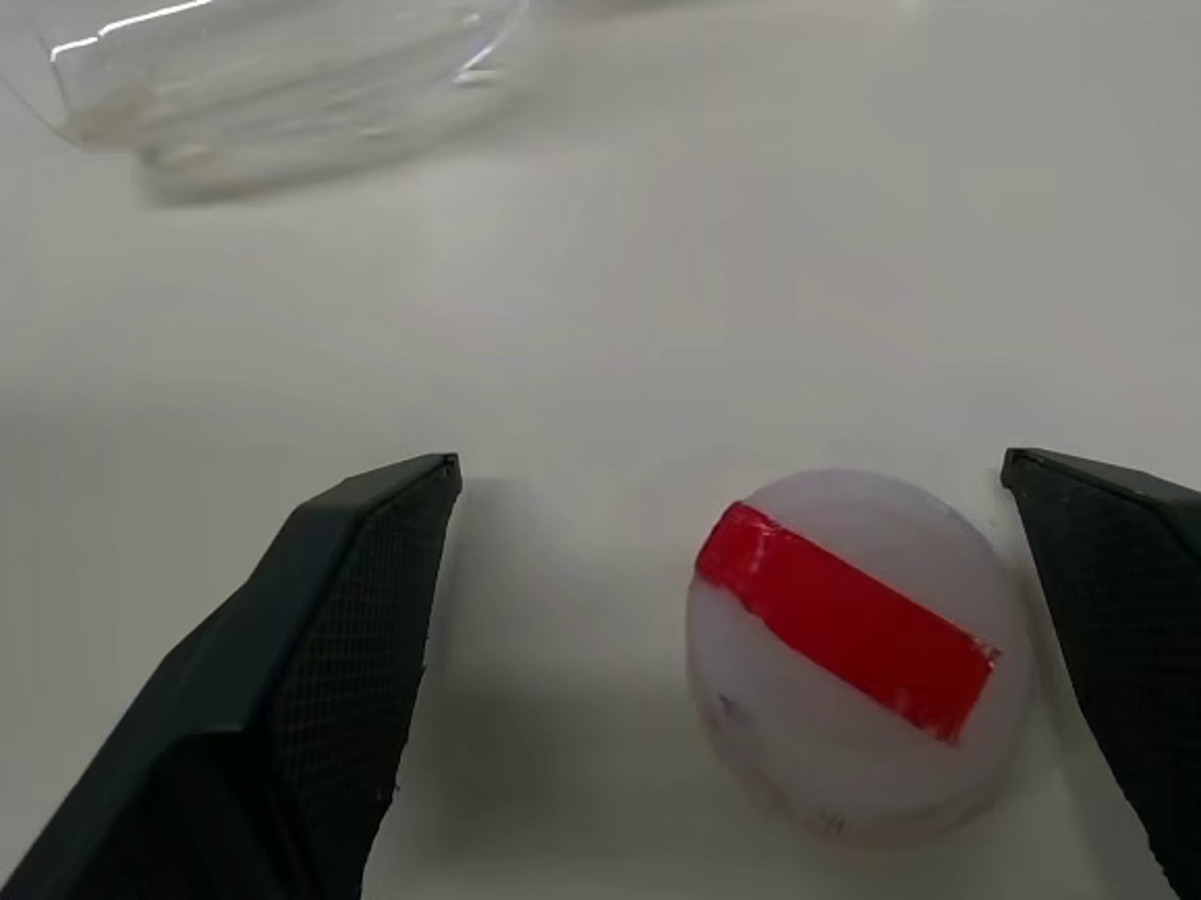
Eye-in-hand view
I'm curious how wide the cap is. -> 3.5 centimeters
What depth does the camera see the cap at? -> 8.0 centimeters
